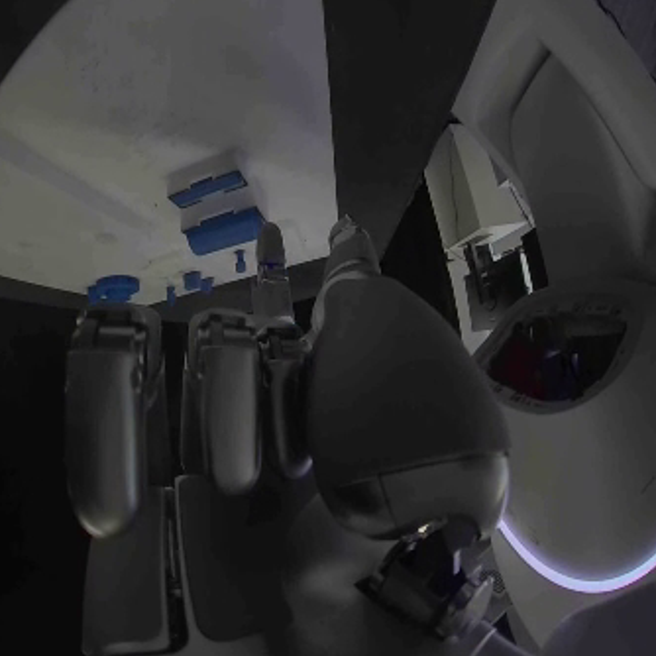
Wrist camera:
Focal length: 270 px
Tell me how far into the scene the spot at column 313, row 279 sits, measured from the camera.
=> The distance from the camera to the spot at column 313, row 279 is 57.6 cm.
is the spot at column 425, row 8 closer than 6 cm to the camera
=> no
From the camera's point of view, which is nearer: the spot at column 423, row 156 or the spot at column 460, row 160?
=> Weighing the spot at column 423, row 156 against the spot at column 460, row 160 for camera distance, the nearer is the spot at column 423, row 156.
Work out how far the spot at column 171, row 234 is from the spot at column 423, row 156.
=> distance from the spot at column 171, row 234 to the spot at column 423, row 156 is roughly 25.1 cm
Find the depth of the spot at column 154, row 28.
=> From the look of it, the spot at column 154, row 28 is 6.1 cm from the camera.
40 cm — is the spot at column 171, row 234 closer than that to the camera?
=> yes
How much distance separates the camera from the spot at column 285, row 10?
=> Along the camera's viewing axis, the spot at column 285, row 10 is 7.5 cm out.
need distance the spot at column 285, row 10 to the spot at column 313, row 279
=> Measured point to point, the spot at column 285, row 10 and the spot at column 313, row 279 are 50.1 cm apart.
